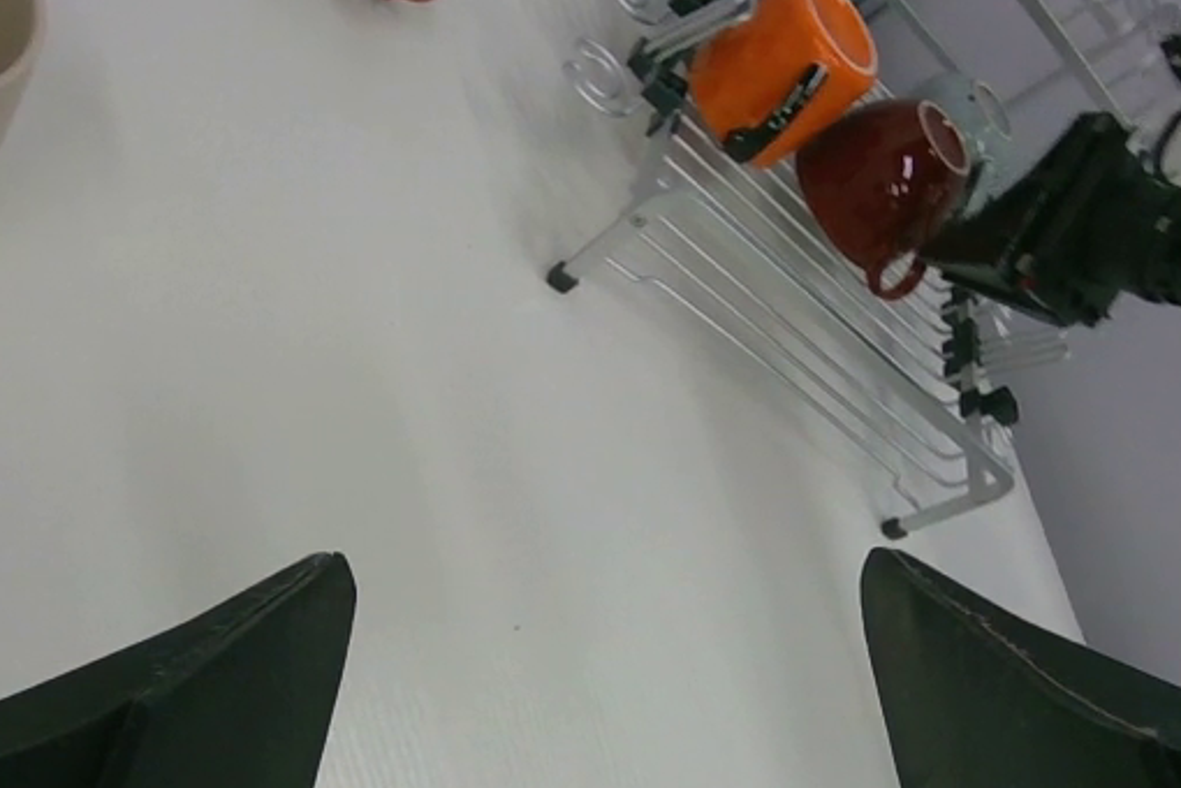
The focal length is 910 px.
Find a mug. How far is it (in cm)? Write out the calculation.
Location: (779, 75)
Edges: (709, 128), (856, 11)
Size in the image = √((856 − 709)² + (128 − 11)²) = 188 px
Real size ≈ 11.3 cm
Distance from the camera = focal length × real size ÷ size in the image = 910 × 11.3 ÷ 188 = 54.7 cm
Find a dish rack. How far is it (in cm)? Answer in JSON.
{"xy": [737, 272], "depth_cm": 60.0}
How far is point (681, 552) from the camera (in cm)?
48.7
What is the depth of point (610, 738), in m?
0.42
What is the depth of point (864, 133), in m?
0.59
